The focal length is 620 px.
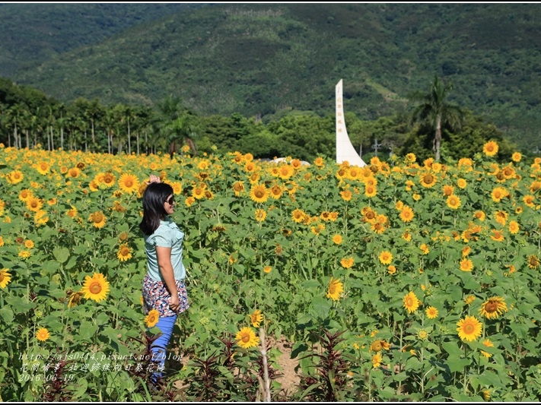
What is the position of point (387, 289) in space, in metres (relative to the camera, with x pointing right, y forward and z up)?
(0.76, 4.06, -0.56)

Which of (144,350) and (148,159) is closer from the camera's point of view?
(144,350)

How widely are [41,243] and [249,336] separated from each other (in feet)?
7.52

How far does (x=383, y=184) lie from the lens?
278 inches

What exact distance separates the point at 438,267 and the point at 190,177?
2.74 m

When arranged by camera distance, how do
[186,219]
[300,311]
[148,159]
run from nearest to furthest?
[300,311] < [186,219] < [148,159]

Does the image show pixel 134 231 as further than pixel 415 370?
Yes

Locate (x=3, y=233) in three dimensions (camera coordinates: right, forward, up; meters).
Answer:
(-2.09, 4.82, -0.24)

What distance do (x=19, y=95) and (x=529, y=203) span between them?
61.9 metres

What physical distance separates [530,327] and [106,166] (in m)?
7.99

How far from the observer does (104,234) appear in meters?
5.32

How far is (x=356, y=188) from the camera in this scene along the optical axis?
22.8 ft

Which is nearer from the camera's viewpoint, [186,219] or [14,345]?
[14,345]

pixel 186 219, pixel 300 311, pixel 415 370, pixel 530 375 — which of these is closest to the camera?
pixel 415 370

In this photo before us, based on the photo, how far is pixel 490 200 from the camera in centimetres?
702

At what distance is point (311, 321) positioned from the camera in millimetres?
3577

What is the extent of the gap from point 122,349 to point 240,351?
0.63 metres

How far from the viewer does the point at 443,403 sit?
2.81 meters

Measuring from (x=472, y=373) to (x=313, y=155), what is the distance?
75.6m

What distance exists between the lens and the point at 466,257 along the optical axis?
15.7 feet

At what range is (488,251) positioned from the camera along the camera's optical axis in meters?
4.84

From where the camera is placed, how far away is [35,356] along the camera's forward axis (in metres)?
3.30

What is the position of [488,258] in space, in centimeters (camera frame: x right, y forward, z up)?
(171, 491, -44)
